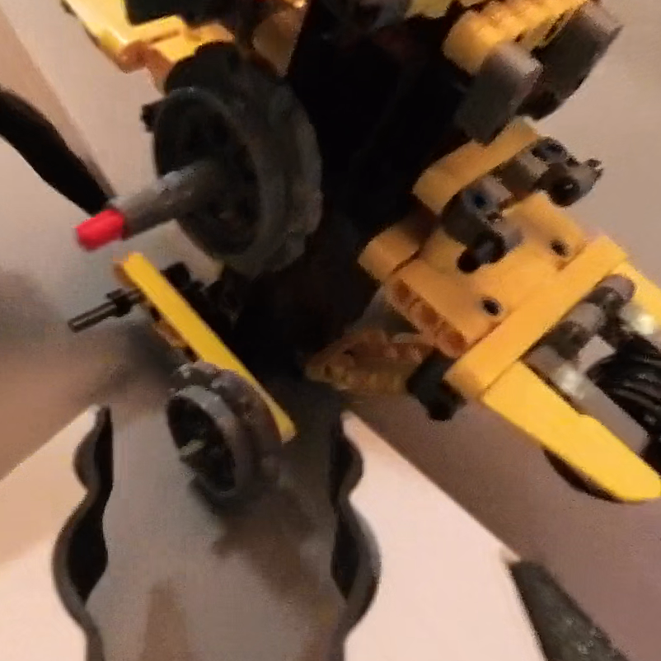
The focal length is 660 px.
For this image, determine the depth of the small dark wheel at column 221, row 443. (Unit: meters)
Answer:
Depth: 0.161 m.
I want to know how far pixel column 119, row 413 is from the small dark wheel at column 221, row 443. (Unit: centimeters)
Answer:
Around 4.4 cm, point to point.
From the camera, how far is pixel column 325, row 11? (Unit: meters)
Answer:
Its depth is about 0.132 m.
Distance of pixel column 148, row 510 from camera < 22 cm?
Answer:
yes
